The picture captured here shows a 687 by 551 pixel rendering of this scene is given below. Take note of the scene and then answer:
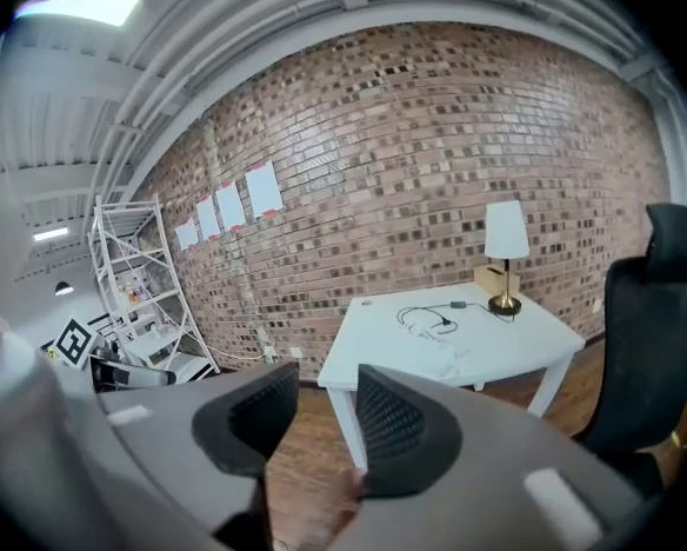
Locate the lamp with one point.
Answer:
(504,253)

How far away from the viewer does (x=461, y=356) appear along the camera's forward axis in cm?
41.9

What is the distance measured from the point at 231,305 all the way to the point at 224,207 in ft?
2.48

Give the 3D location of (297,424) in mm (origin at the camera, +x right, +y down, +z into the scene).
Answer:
(-304, 1030, 981)

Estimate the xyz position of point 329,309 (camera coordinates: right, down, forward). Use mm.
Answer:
(-82, 205, 1067)

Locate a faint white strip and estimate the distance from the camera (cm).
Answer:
(444, 352), 43.5 cm

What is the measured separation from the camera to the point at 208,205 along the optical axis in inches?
41.58

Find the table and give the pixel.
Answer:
[368,354]

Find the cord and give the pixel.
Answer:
(426, 322)

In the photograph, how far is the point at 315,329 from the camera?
112.9cm

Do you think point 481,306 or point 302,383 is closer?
point 481,306

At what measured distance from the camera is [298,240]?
0.99 meters

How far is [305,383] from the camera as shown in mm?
1298

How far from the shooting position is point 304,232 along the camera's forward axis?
3.188ft

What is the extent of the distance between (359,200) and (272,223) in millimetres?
529

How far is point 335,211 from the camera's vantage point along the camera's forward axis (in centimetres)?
90.5

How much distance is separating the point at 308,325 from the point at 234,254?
0.72 m

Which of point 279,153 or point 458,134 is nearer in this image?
point 458,134

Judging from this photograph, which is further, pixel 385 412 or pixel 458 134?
pixel 458 134

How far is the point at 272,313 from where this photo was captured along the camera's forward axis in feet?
3.86

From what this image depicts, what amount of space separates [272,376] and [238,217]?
4.053 feet
